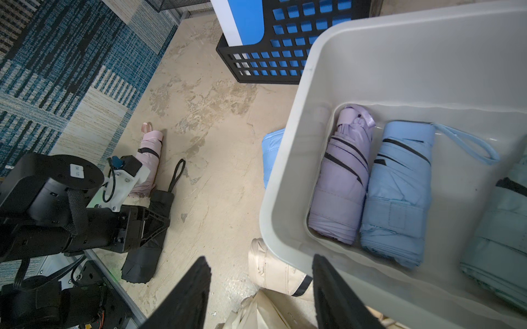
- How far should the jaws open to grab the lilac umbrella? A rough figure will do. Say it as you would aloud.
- six centimetres
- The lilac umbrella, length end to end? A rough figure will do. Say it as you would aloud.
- sixteen centimetres
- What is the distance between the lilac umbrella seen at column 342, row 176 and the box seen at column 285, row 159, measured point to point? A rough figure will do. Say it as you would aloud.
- ten centimetres
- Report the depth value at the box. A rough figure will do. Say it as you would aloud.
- sixteen centimetres
